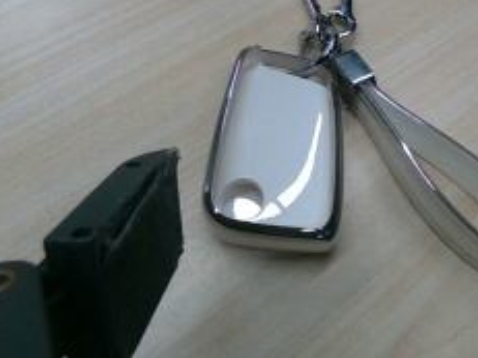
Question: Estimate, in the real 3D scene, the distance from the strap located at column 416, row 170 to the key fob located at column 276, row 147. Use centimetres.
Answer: approx 4.4 centimetres

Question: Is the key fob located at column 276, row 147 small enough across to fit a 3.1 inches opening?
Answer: yes

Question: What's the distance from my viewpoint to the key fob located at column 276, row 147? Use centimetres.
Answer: It's 14.0 centimetres away.

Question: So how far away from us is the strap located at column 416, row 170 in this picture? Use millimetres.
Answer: Somewhere near 137 millimetres.

